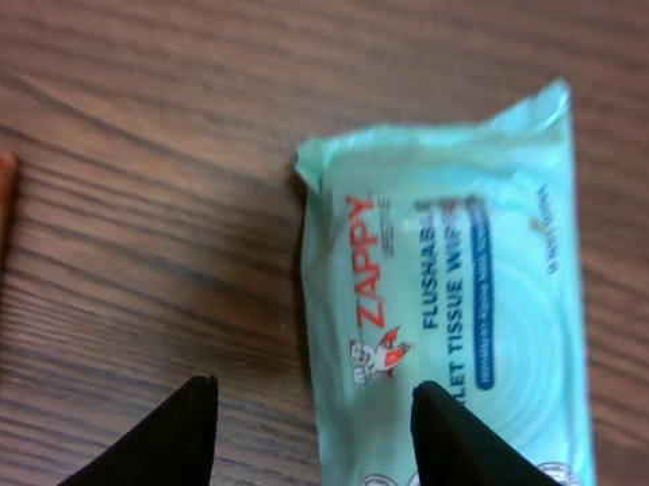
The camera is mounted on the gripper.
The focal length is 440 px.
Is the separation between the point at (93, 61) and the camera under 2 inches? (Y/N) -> N
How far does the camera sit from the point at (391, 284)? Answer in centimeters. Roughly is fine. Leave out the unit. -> 11
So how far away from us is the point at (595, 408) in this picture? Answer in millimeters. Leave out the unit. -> 138
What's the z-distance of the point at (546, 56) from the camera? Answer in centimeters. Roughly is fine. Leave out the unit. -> 14
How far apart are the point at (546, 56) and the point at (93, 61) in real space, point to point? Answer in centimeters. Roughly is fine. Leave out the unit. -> 14
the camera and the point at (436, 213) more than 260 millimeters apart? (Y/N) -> N
